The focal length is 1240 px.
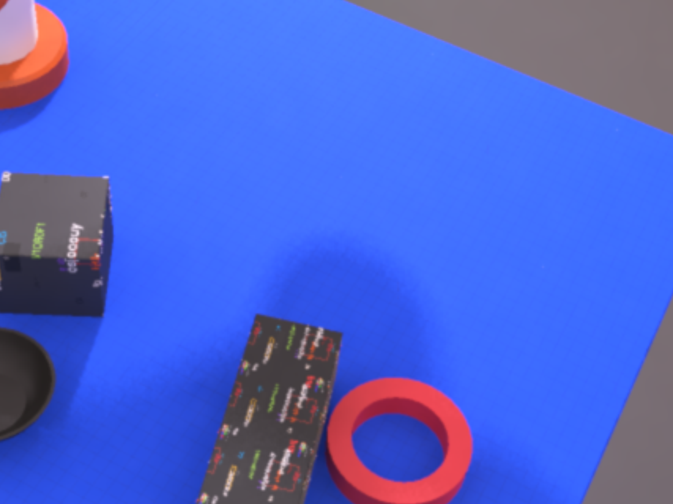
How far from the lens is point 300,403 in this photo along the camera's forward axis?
3.020ft

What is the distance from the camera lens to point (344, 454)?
0.944 metres

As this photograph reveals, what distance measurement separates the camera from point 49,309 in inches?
40.26

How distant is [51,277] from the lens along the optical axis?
99.0 cm

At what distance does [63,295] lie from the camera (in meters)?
1.008

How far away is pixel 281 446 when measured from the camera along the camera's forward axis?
0.896 m

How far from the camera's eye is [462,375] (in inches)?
40.51

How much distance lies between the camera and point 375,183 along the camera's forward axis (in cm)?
115.8

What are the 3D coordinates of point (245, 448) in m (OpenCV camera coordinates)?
(-0.066, 0.141, 0.893)
